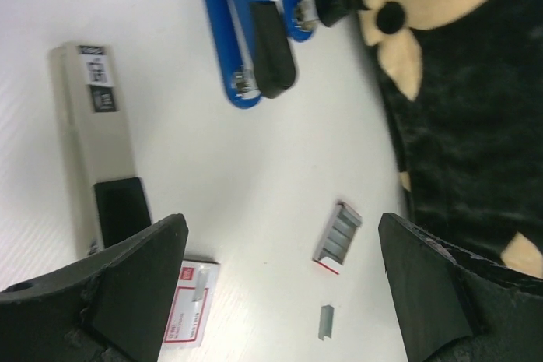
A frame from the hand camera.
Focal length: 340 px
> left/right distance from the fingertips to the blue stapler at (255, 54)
left by 2.0 cm
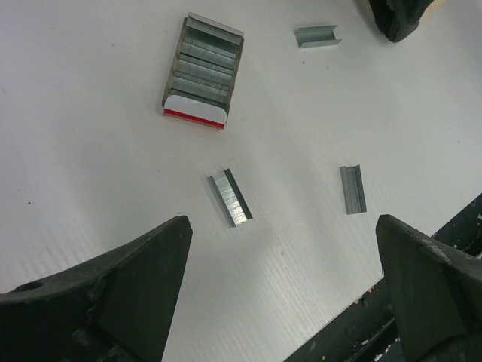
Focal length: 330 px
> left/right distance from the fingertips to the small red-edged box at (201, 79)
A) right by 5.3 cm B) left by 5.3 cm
B
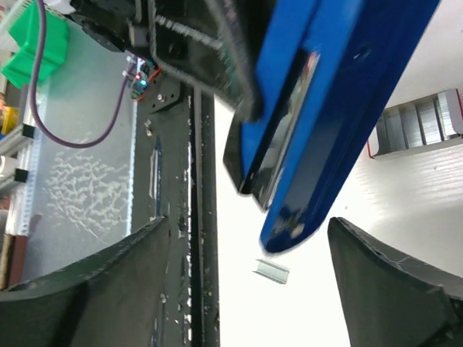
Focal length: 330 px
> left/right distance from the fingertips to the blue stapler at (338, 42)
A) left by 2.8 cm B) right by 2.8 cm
B
